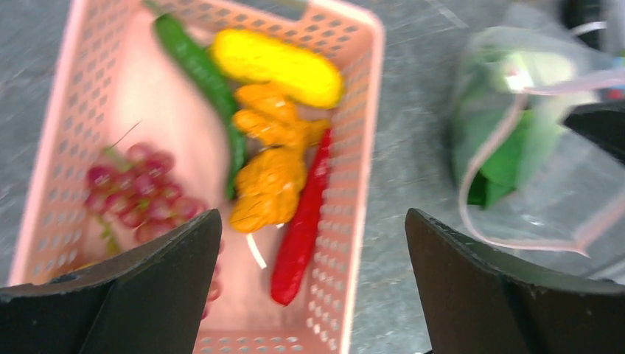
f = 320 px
What direction, left or right, puts the gripper in line with the red chili near (302, 228)?
Answer:
Left
Left or right: where is the pink basket near (361, 192) relative to the jaws?
Answer:
Right
How much farther forward along the gripper's pointing direction is the pink basket near (361, 192) than the fingertips? Spell it out.
Answer:
Seven centimetres
Along the approach axis only, how far from the fingertips to the red chili near (302, 228)? Spell it out.
Answer:
Seven centimetres
